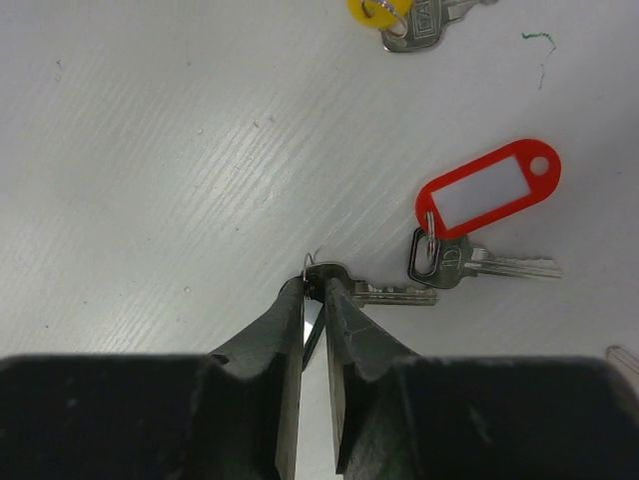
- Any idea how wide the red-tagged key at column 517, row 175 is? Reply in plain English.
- The red-tagged key at column 517, row 175 has a width of 2.2 cm.
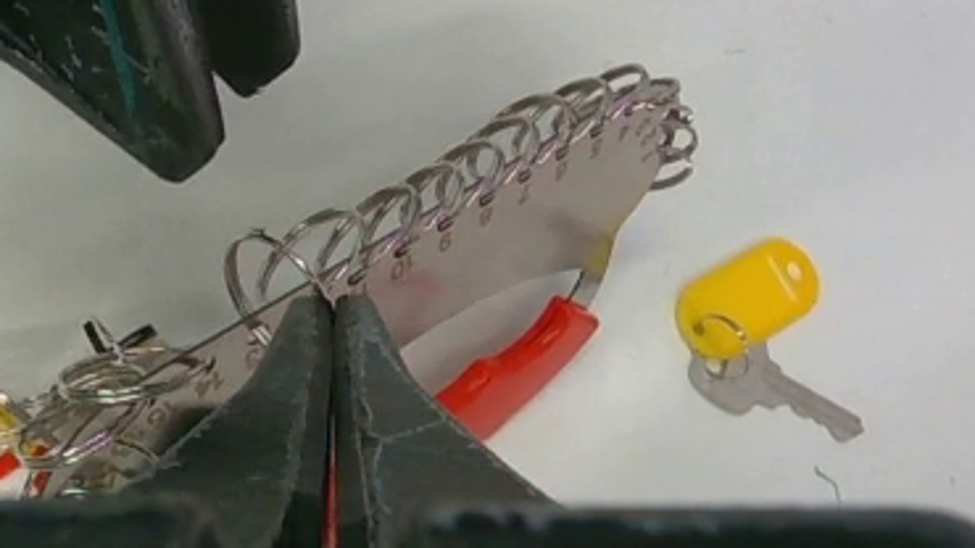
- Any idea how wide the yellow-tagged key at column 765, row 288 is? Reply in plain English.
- The yellow-tagged key at column 765, row 288 has a width of 2.2 cm.
